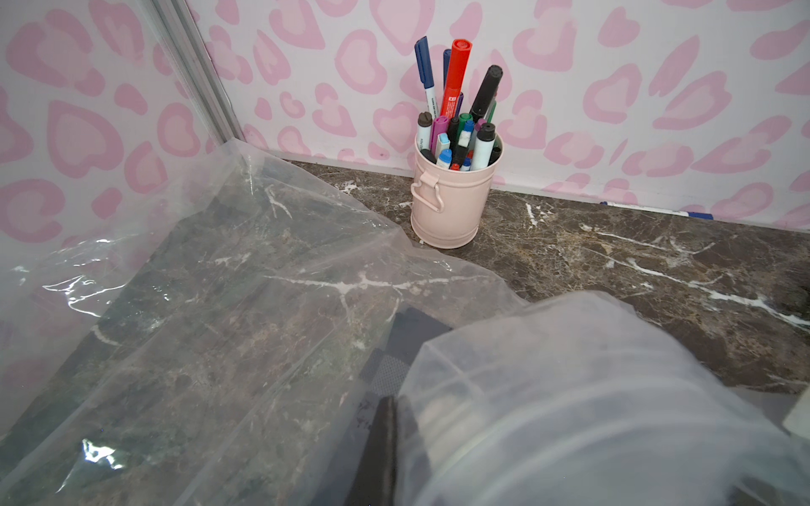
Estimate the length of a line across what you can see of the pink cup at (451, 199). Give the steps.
Actual size ≈ 8.1 cm
Opposite edges: (413, 197), (485, 201)
Size in pixels = √((485 − 413)² + (201 − 197)²) = 72 px
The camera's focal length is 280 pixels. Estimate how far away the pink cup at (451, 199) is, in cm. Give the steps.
Depth = focal length × actual size / size in pixels = 280 × 8.1 / 72 = 31.5 cm
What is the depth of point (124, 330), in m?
0.305
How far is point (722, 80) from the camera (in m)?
0.307
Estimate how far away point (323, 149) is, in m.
0.482
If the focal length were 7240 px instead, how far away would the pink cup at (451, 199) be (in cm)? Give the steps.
Depth = focal length × actual size / size in pixels = 7240 × 8.1 / 72 = 814.5 cm
